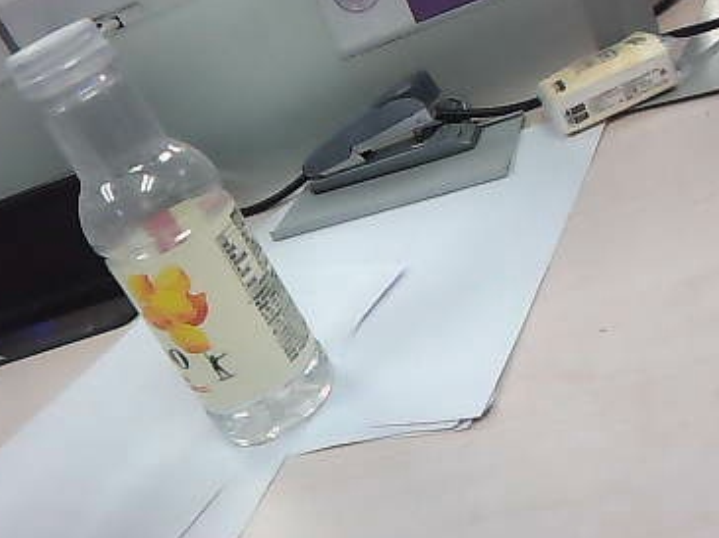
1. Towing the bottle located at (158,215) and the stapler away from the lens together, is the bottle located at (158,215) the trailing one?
yes
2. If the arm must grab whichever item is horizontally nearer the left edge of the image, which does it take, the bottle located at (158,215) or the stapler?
the bottle
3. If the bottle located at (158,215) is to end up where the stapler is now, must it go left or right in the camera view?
right
